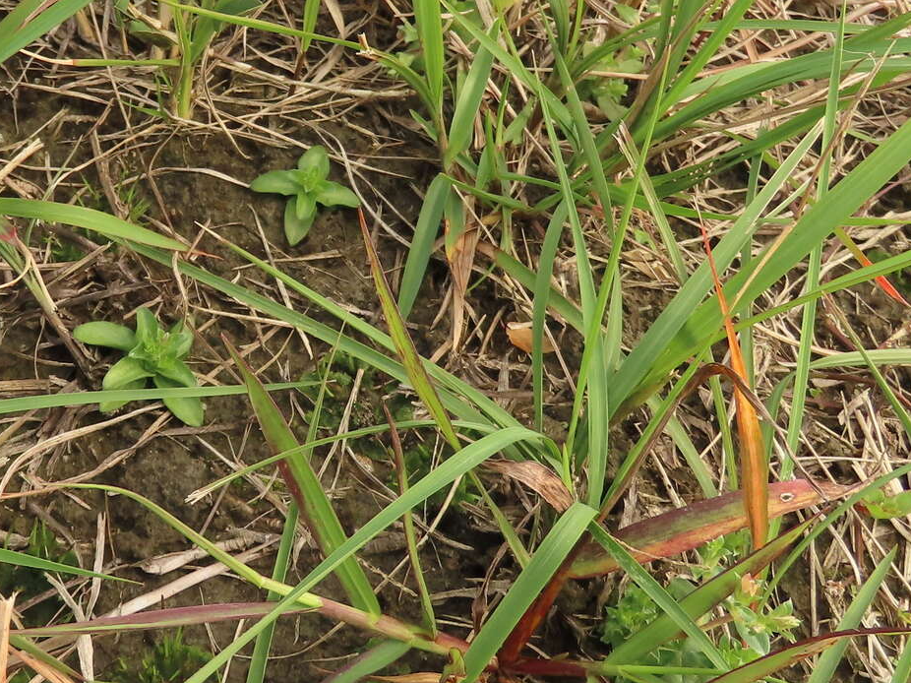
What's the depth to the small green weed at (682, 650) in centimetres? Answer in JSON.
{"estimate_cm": 41.1}
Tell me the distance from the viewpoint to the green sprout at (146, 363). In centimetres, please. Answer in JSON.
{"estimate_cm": 44.7}
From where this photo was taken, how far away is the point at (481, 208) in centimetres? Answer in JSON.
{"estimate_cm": 48.3}
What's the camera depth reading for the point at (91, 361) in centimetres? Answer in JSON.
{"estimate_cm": 45.7}
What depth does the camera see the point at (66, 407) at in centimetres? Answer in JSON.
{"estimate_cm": 45.3}
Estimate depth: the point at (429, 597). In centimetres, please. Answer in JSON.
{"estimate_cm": 42.2}
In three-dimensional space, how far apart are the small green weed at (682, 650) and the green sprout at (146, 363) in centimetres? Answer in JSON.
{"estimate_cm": 16.8}
